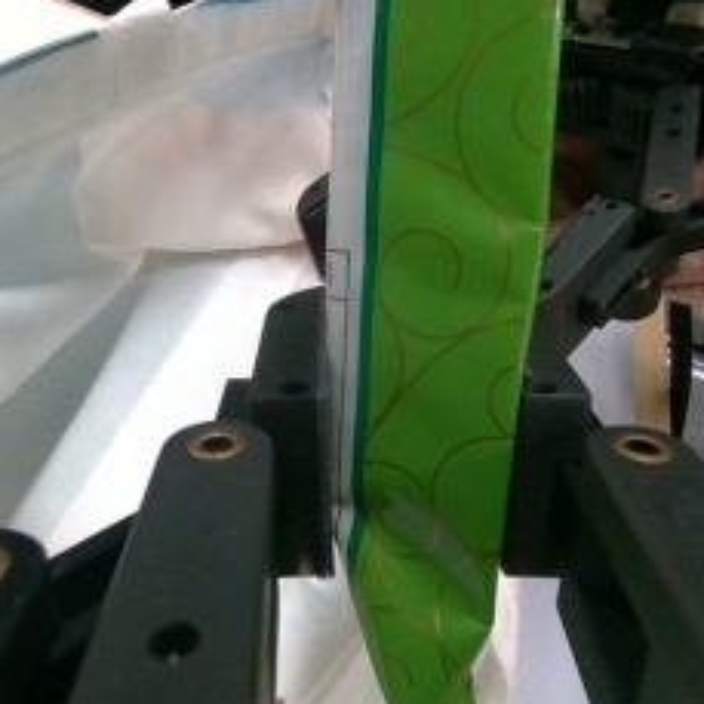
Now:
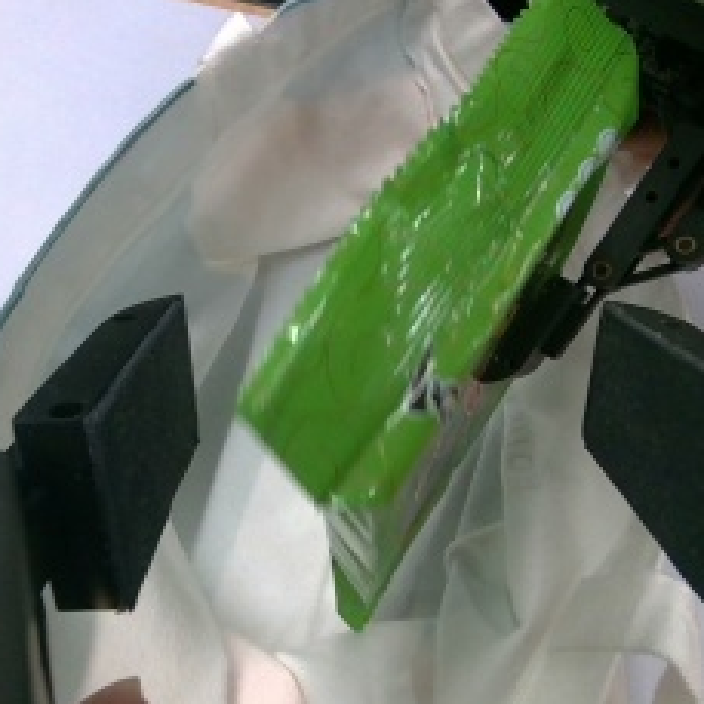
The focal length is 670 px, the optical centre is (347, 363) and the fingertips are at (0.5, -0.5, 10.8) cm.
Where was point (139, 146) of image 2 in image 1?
[25, 72]
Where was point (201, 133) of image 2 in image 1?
[98, 92]
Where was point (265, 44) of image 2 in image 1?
[179, 27]
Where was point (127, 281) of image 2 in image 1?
out of view
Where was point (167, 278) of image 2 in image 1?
[37, 241]
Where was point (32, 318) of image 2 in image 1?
out of view
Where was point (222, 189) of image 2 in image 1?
[115, 166]
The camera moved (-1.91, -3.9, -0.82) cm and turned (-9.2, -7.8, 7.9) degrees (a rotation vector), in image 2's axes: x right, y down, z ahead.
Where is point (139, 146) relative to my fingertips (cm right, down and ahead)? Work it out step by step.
In image 1: (25, 72)
Lens distortion: small
Corrected for the turn = (25, 72) rotated by (9.2, 7.8, -7.9) degrees = (66, 0)
Disparity in y = 0 - 146 = -146 px
Pixels from centre = 0 - 363 = -363 px
Depth = (focal length * move down - pixels from centre * move ahead) / disparity = (670 * (-3.9) - (-363) * (-0.82)) / (-146) = (-2613 - 297.66) / (-146) = -2910.66 / (-146) = 19.9 cm
Right of the camera = (x - centre x) * depth / focal length = (139 - 347) * 19.9 / 670 = -6.2 cm
Down from the camera = (y - centre y) * depth / focal length = (146 - 363) * 19.9 / 670 = -6.4 cm
Offset = (right, down, depth) - fingertips = (-6.2, -6.4, 19.9) - (0.5, -0.5, 10.8) = (-6.7, -5.9, 9.1) cm
Between the fingers? no
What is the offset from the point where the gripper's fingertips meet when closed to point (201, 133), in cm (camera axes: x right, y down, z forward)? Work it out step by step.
In image 1: (98, 92)
Lens distortion: small
Corrected for the turn = (98, 92) rotated by (9.2, 7.8, -7.9) degrees = (140, 6)
Disparity in y = 6 - 133 = -127 px
Pixels from centre = 6 - 363 = -357 px
Depth = (focal length * move down - pixels from centre * move ahead) / disparity = (670 * (-3.9) - (-357) * (-0.82)) / (-127) = (-2613 - 292.74) / (-127) = -2905.74 / (-127) = 22.9 cm
Right of the camera = (x - centre x) * depth / focal length = (201 - 347) * 22.9 / 670 = -5.0 cm
Down from the camera = (y - centre y) * depth / focal length = (133 - 363) * 22.9 / 670 = -7.9 cm
Offset = (right, down, depth) - fingertips = (-5.0, -7.9, 22.9) - (0.5, -0.5, 10.8) = (-5.5, -7.4, 12.1) cm
Between the fingers? no
